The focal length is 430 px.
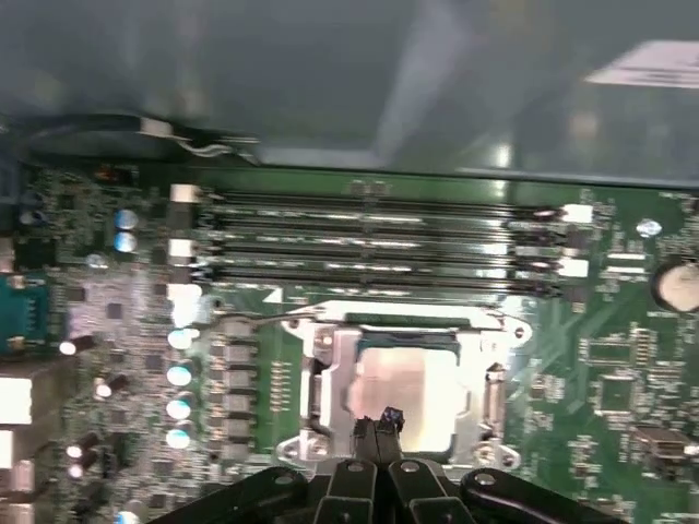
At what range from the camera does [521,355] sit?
185 millimetres

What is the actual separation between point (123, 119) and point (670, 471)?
0.252 m

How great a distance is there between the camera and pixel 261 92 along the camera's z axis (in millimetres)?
101

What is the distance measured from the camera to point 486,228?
0.179m

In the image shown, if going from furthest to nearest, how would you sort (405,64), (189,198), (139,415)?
(139,415)
(189,198)
(405,64)

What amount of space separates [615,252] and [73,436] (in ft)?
0.806

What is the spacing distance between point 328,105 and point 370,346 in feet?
0.332

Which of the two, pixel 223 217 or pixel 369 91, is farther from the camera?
pixel 223 217

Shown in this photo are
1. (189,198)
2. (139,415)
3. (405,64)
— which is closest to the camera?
(405,64)

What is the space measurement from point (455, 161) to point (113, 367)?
0.164 metres

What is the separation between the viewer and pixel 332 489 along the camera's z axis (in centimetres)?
9.5

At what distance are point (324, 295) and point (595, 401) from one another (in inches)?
5.01

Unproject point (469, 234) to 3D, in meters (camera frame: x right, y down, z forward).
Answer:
(0.050, -0.014, 0.180)

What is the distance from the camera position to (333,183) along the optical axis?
0.178 metres

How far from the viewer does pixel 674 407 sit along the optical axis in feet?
0.619

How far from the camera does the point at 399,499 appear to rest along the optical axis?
0.310 ft

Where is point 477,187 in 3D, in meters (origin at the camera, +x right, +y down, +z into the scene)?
(0.054, -0.033, 0.179)

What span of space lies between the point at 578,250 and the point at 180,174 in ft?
0.531

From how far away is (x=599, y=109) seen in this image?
93 millimetres

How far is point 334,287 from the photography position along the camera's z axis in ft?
0.595

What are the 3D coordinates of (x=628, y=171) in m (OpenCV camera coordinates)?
(0.106, -0.036, 0.161)

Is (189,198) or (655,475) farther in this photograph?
(655,475)
